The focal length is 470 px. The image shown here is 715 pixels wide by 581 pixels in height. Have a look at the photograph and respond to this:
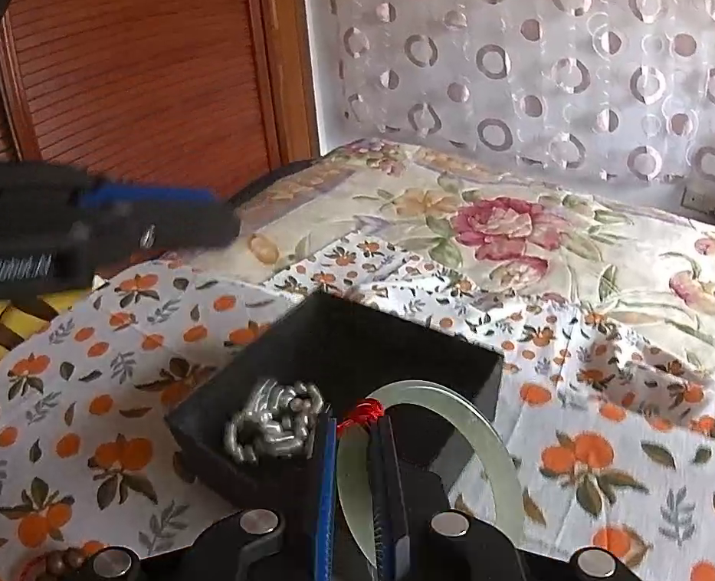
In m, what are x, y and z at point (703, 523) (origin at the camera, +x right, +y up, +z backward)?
(0.192, -0.125, -0.184)

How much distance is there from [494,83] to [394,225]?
113.2 cm

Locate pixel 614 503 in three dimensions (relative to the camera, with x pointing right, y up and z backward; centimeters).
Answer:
(14.0, -11.3, -20.9)

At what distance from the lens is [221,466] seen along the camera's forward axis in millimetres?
196

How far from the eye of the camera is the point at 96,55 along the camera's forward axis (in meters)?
0.77

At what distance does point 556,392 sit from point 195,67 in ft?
3.55

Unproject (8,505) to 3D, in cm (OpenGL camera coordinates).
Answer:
(-23.1, -13.9, -22.5)

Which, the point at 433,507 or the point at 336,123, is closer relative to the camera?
the point at 433,507

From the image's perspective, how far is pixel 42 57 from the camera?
0.67 meters

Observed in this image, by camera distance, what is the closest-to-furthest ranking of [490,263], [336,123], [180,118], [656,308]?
[656,308]
[490,263]
[180,118]
[336,123]

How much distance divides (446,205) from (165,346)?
0.90m

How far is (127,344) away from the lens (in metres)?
0.36

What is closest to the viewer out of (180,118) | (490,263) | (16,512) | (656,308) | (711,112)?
(16,512)

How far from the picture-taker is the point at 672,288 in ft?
2.59

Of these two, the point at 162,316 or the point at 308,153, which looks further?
the point at 308,153

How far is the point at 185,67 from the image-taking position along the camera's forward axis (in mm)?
983

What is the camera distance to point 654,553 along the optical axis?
18.0cm

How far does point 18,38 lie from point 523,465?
0.98 metres

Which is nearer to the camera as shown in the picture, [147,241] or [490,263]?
[147,241]

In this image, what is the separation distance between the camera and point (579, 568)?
6.1cm

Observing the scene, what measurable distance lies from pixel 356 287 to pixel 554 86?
1.46 metres

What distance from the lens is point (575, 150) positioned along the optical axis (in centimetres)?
175.2

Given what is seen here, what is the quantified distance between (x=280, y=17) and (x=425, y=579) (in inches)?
88.10
